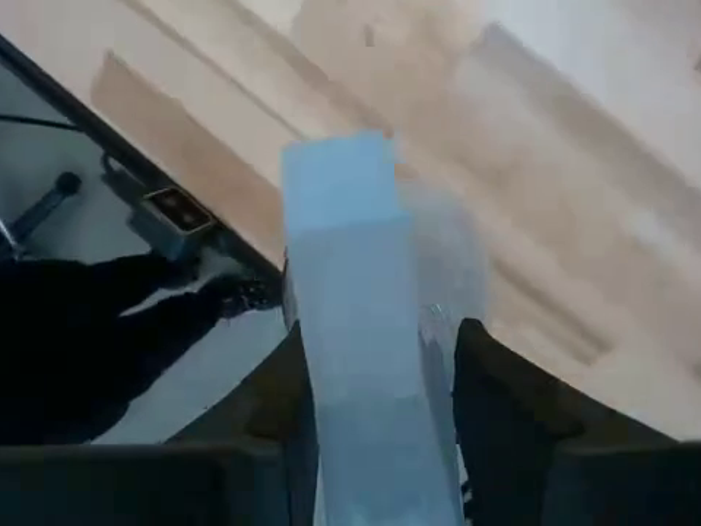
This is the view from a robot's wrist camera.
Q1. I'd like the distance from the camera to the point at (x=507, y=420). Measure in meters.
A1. approx. 0.073m

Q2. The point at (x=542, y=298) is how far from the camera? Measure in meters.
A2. approx. 0.331m

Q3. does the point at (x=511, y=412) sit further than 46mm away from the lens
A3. yes

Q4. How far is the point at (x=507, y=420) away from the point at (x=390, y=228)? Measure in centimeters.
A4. approx. 3.8cm

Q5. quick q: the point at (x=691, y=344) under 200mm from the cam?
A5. no

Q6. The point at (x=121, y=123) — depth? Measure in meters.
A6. approx. 0.379m

